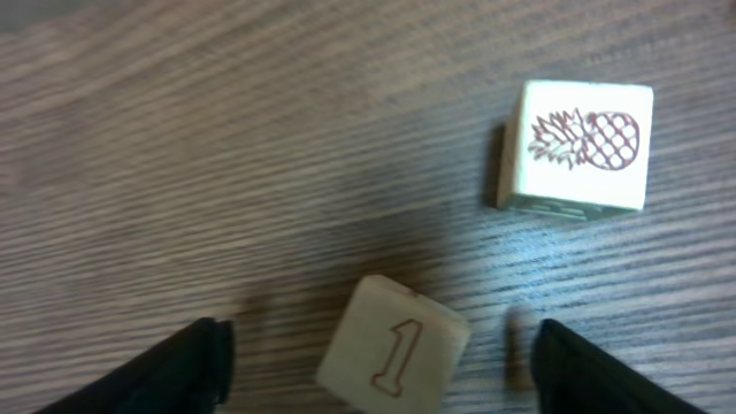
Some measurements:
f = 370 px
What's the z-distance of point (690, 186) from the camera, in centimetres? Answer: 11.2 centimetres
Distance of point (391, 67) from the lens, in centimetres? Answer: 13.8 centimetres
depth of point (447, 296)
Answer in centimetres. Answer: 12.2 centimetres
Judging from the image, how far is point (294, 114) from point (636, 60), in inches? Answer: 4.7 inches
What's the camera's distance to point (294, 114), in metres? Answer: 0.143 metres
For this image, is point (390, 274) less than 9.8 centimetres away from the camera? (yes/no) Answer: No
